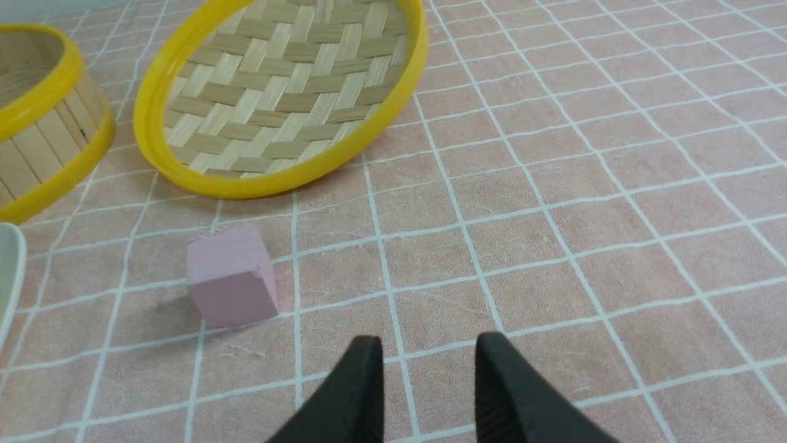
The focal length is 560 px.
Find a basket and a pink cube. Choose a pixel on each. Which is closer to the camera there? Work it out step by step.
Basket: pixel (56, 112), depth ≈ 37.8 cm
Pink cube: pixel (230, 277), depth ≈ 26.1 cm
Compare the depths: 26.1 < 37.8
Closer to the camera: pink cube
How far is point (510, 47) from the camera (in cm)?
47.7
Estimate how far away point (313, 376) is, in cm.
25.7
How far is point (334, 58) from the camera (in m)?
0.42
